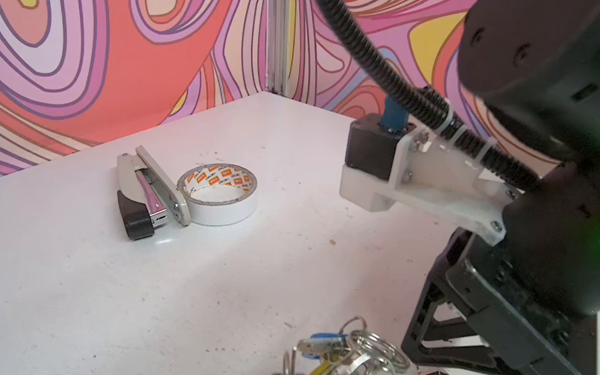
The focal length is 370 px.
how far away is point (30, 184) from the camera in this shot
Reply in plain English. It's 43.9cm away.
Tell me the distance from the viewpoint to point (521, 101). Reply in plain English. 11.0cm from the camera.
how far away is point (71, 50) from the camera in this shot
Reply in plain English. 50.7cm or so.
Do you think point (74, 128) or point (562, 201) is closer to the camera? Reply in plain English. Point (562, 201), it seems.
